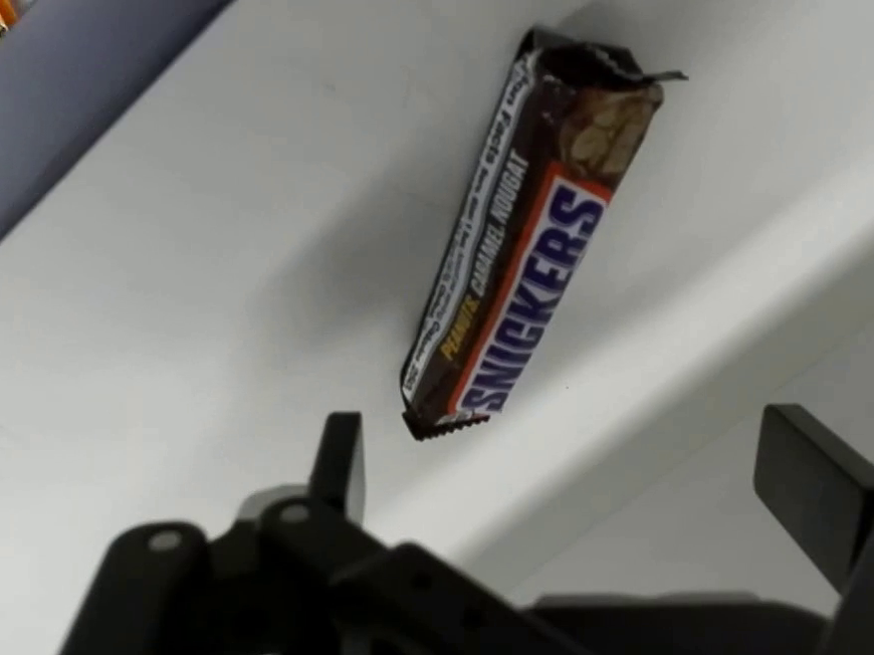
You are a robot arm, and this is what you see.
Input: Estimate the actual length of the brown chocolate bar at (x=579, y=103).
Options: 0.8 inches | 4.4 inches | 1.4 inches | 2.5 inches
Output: 4.4 inches
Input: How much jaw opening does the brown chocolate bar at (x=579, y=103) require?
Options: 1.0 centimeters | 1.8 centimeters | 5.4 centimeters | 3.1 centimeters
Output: 3.1 centimeters
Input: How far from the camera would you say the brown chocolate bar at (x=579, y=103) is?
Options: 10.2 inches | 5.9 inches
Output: 5.9 inches
